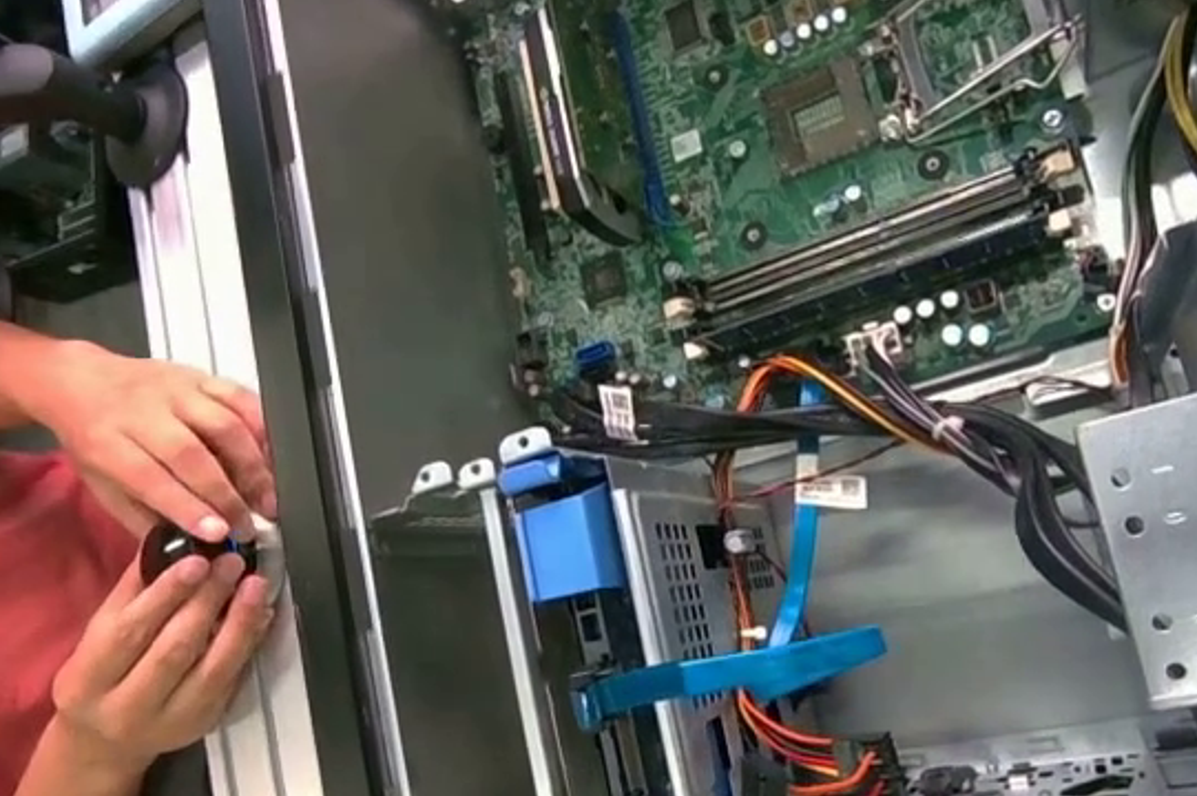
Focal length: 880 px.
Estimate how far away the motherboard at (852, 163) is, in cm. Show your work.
True size ≈ 25.3 cm
Edge pixels: (502, 203), (1078, 138)
Apparent size = √((1078 - 502)² + (203 - 138)²) = 580 px
Distance from the camera = focal length · true size / apparent size = 880 · 25.3 / 580 = 38.4 cm
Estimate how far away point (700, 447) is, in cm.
31.6
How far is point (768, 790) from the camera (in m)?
0.19
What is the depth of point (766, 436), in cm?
31.1
